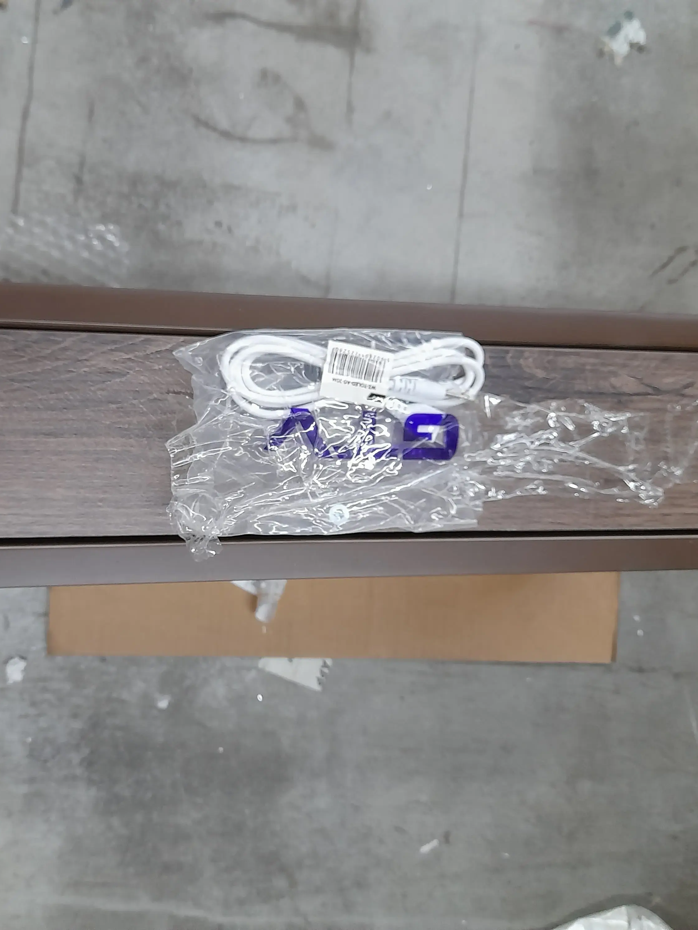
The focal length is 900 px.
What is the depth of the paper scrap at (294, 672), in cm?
75.4
